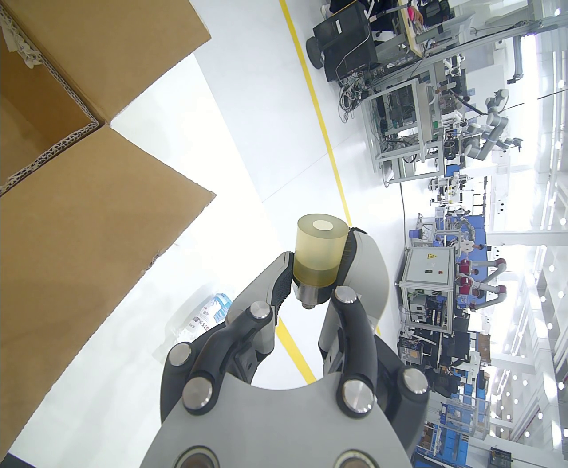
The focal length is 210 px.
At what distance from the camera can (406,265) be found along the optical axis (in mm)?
4336

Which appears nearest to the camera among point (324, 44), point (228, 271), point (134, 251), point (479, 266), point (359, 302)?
point (359, 302)

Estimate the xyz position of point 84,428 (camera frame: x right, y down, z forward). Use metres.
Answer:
(-0.287, 0.280, 0.282)

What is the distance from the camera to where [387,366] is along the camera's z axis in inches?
2.71

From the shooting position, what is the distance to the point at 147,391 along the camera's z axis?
1.149 feet

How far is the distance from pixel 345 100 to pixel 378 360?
118.55 inches

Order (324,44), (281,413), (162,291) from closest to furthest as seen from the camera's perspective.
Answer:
1. (281,413)
2. (162,291)
3. (324,44)

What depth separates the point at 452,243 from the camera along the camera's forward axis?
173.40 inches

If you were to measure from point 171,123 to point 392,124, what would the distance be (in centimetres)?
399.8

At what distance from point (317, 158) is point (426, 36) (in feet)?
6.772

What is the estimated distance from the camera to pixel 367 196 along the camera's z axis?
2973 millimetres

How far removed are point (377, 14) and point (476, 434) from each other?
25.358 ft

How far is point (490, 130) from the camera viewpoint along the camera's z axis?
9.294 feet

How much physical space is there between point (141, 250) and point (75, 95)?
161 millimetres

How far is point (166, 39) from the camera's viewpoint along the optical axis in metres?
0.170

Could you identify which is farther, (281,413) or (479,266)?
(479,266)

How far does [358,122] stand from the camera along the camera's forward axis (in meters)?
2.775

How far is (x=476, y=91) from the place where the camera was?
340.0 cm

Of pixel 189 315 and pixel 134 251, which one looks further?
pixel 189 315

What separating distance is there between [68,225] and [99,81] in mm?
130

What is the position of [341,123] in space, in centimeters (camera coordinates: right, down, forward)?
(70.2, -128.9, 239.8)

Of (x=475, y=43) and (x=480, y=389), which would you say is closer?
(x=475, y=43)

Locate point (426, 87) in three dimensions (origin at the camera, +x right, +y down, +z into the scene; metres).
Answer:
(1.851, -1.896, 2.534)
